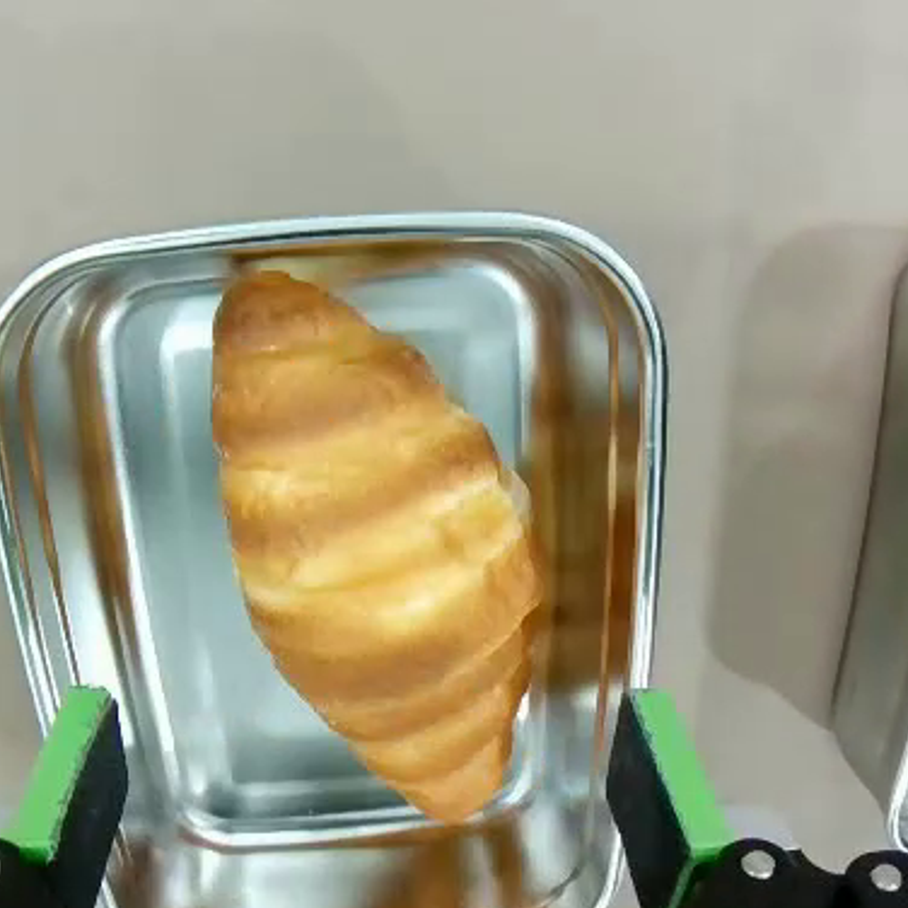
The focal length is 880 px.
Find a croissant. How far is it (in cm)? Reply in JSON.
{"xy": [373, 542], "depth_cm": 17.2}
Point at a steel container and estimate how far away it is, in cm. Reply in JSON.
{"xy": [322, 230], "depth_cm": 14.7}
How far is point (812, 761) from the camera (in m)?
0.259
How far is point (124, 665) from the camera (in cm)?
21.5
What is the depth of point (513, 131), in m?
0.196
